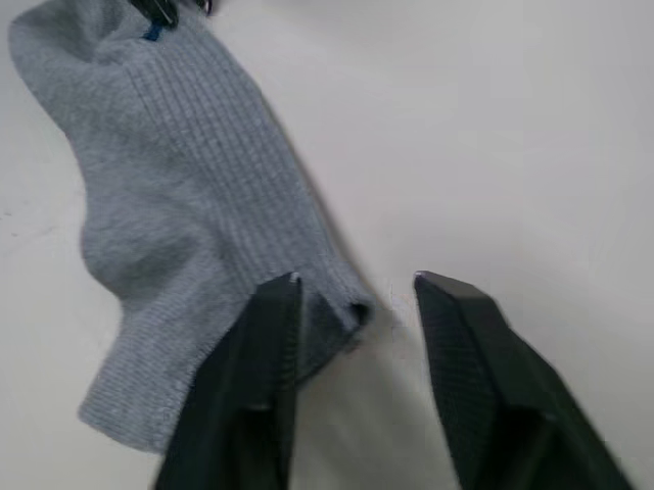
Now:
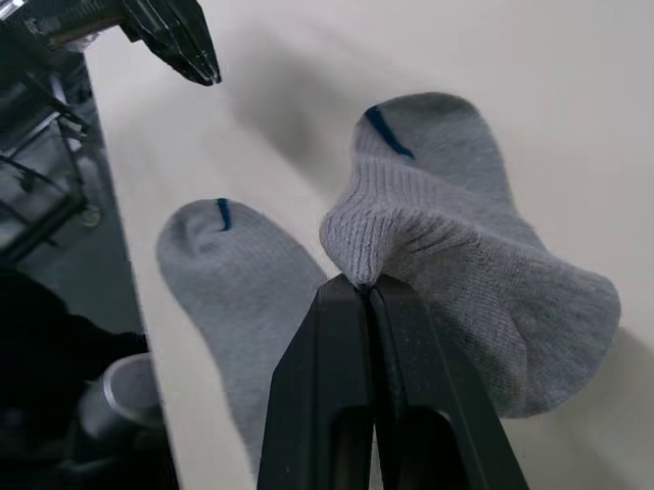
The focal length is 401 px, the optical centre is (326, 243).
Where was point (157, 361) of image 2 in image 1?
out of view
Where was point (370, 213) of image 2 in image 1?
moved
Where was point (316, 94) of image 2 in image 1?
out of view
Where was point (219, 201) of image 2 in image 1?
out of view
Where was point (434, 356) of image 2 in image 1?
on the gripper
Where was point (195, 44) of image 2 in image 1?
out of view
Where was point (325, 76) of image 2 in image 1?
out of view
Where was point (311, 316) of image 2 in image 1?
on the gripper
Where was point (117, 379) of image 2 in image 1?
out of view
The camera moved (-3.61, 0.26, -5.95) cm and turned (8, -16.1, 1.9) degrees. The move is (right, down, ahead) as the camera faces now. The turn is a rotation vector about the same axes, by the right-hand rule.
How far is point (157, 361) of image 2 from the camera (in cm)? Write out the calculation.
Same point in image 1: out of view, so can't triangulate
Depth ≈ 22.5 cm
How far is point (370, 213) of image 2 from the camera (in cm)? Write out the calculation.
Same point in image 1: it moved, so can't triangulate
Depth ≈ 9.3 cm
